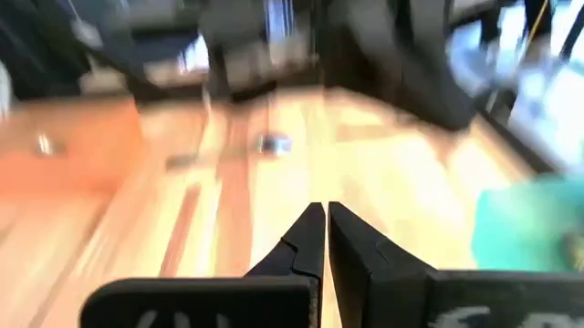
Can you see whether the surface at (x=124, y=300) or the surface at (x=245, y=122) is farther from the camera?
(1) the surface at (x=245, y=122)
(2) the surface at (x=124, y=300)
(1)
Checking: how far is the surface at (x=80, y=223) from the surface at (x=374, y=176)?
(1) 164 millimetres
(2) 345 millimetres
(2)
quick check: the surface at (x=544, y=137) or the surface at (x=248, y=231) closer to cam?
(1) the surface at (x=544, y=137)
(2) the surface at (x=248, y=231)
(2)
Give me the range from the camera to the surface at (x=429, y=150).
(1) 967 millimetres
(2) 385 millimetres
(3) 610 millimetres
(2)
